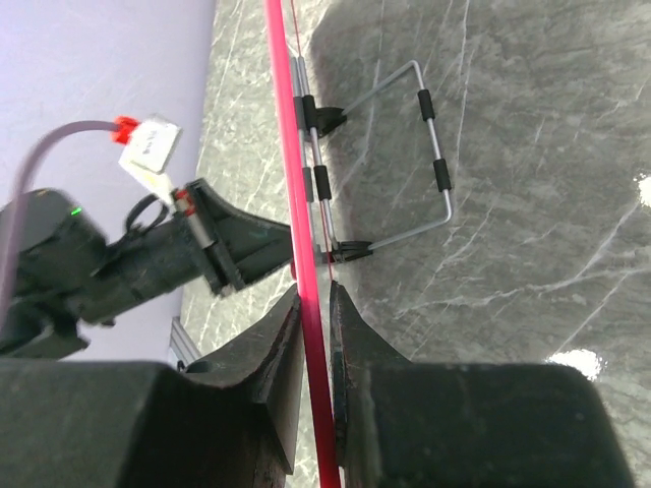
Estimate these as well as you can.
How much farther from the viewer is the point at (368, 272) than the point at (249, 339)?
Options: 12.5 in | 20.1 in
12.5 in
What is the distance between the camera and the point at (453, 167)?
Options: 6.2 in | 13.0 in | 2.9 in
13.0 in
checking depth order, the point at (362, 87) or the point at (267, 67) nearer the camera?
Options: the point at (267, 67) | the point at (362, 87)
the point at (362, 87)
